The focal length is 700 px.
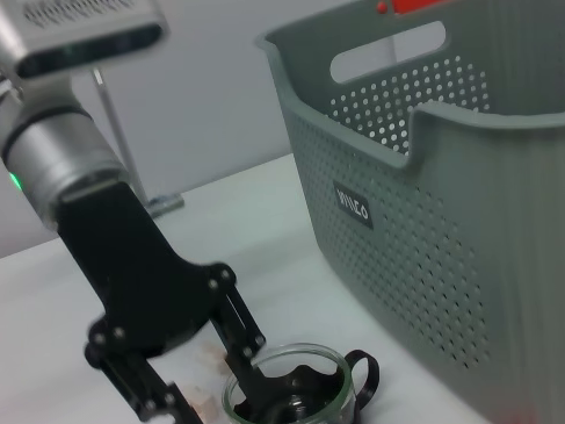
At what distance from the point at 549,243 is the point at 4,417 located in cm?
42.5

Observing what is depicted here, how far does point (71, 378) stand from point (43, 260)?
255 millimetres

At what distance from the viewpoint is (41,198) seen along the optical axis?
386 millimetres

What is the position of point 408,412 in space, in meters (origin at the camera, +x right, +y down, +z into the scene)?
(0.078, 0.125, 0.439)

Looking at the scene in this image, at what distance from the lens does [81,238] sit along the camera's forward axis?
0.377m

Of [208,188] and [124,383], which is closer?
[124,383]

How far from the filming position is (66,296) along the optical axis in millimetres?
691

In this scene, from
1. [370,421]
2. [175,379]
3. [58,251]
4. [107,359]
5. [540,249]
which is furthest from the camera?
[58,251]

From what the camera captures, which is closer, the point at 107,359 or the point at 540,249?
the point at 540,249

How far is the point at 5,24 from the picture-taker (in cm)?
33.5

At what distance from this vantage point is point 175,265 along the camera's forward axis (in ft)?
1.258

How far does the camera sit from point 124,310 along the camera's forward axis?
366 mm

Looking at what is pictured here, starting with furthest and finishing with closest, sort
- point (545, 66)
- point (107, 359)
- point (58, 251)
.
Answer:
point (58, 251) > point (545, 66) > point (107, 359)

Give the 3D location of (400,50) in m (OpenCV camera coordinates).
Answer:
(0.152, -0.208, 0.917)

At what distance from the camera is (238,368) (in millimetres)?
406

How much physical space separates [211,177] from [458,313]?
0.543 m

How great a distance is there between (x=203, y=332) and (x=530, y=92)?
0.367 meters

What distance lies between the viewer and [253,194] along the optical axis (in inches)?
32.04

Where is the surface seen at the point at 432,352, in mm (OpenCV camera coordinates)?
(93, 88, 441)

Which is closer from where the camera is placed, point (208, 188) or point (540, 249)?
point (540, 249)

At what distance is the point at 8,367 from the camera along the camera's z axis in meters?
0.599

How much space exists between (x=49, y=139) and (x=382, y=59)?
1.991 feet

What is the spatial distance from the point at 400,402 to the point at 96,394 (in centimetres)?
23.4
